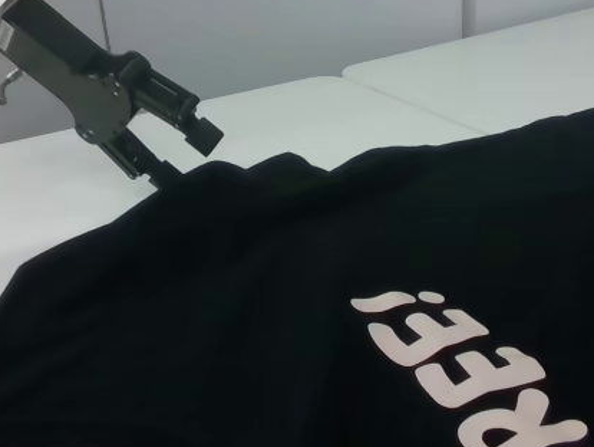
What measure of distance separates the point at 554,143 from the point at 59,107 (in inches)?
19.03

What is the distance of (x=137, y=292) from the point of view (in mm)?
481

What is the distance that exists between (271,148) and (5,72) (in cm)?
31.0

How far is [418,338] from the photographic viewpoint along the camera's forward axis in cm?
42.0

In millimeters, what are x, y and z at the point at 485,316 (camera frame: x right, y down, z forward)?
(94, 46, 435)

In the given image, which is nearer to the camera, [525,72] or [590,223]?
[590,223]

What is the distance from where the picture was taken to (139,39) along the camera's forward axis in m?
0.860

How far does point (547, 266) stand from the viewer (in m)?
0.475

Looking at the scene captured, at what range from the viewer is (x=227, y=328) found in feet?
1.447

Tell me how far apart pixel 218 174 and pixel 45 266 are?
0.133 meters

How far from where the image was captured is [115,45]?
85.5 centimetres

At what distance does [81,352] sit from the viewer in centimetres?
43.2

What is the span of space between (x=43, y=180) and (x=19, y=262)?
5.59 inches

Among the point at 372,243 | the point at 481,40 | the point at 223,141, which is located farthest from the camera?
the point at 481,40

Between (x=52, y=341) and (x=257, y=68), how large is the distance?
1.740 ft

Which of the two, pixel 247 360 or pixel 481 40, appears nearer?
pixel 247 360

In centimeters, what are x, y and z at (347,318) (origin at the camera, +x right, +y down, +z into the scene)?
(2.6, 4.7, 43.8)

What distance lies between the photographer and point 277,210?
54.8 centimetres

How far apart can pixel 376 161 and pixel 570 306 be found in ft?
0.668

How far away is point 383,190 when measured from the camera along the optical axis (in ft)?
1.885

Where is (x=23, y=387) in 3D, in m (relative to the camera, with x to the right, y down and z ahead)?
(-0.126, 0.075, 0.410)

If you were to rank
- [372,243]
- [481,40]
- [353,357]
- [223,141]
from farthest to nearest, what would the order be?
[481,40] > [223,141] > [372,243] > [353,357]

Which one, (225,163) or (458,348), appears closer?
(458,348)
